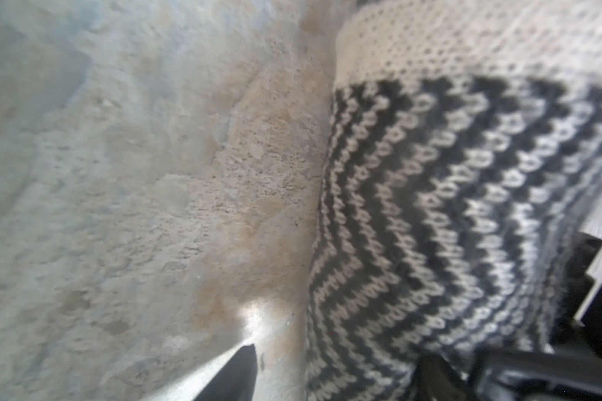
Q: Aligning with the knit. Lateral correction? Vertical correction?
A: 34 millimetres right; 86 millimetres up
